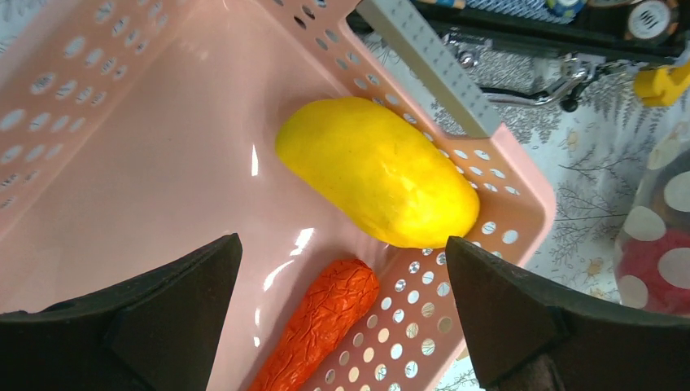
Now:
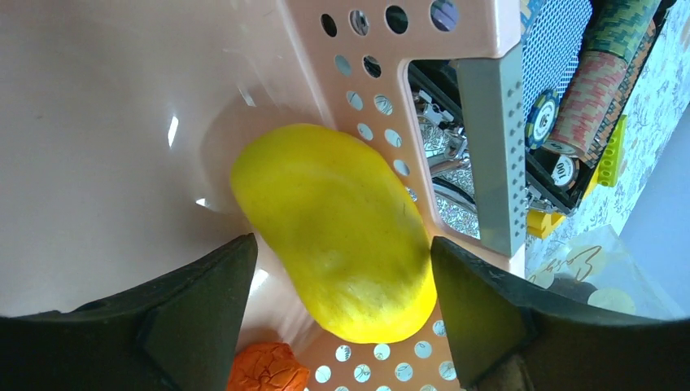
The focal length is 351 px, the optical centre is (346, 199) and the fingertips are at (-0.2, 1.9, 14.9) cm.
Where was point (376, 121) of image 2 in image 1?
[358, 72]
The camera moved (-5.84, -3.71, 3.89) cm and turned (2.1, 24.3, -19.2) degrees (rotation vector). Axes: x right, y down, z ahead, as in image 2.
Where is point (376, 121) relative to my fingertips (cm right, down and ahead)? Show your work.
Match in image 1: (358, 72)
Lens distortion: small
Without the rotation = (358, 72) rotated by (-2.1, -24.3, 19.2) degrees = (248, 66)
Parallax in x = 248 - 376 = -128 px
Pixels from centre = 248 - 346 = -98 px
Depth = (focal length * move right - pixels from centre * move ahead) / parallax = (351 * (-5.84) - (-98) * 3.89) / (-128) = (-2049.84 - (-381.22)) / (-128) = -1668.62 / (-128) = 13.0 cm
Right of the camera = (x - centre x) * depth / focal length = (376 - 346) * 13.0 / 351 = 1.1 cm
Down from the camera = (y - centre y) * depth / focal length = (121 - 199) * 13.0 / 351 = -2.9 cm
From the fingertips = (right, down, depth) - fingertips = (1.1, -2.9, 13.0) - (-0.2, 1.9, 14.9) = (1.3, -4.8, -1.9) cm
If I closed now, would that point be between the fingertips? no
